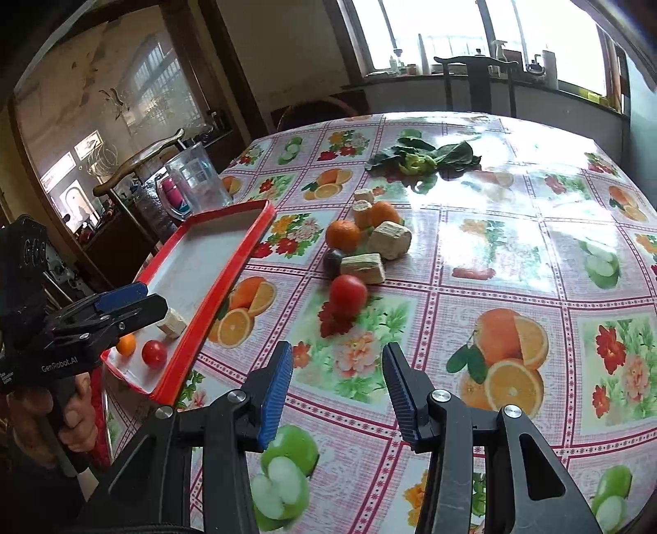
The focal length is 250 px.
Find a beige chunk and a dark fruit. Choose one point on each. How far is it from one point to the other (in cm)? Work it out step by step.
Beige chunk: at (171, 323), depth ~ 23.5 cm
Dark fruit: at (333, 261), depth ~ 23.2 cm
Gap across the image ~ 19.0 cm
Depth gap = 23.5 - 23.2 = 0.3 cm
Total distance = sqrt(gap across the image**2 + depth gap**2) = sqrt(19.0**2 + 0.3**2) = 19.0 cm
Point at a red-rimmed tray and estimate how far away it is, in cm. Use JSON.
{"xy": [230, 263], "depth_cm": 26.4}
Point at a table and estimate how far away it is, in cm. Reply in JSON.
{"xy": [534, 255], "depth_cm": 19.1}
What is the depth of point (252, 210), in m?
0.365
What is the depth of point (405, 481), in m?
0.114
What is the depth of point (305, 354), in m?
0.196
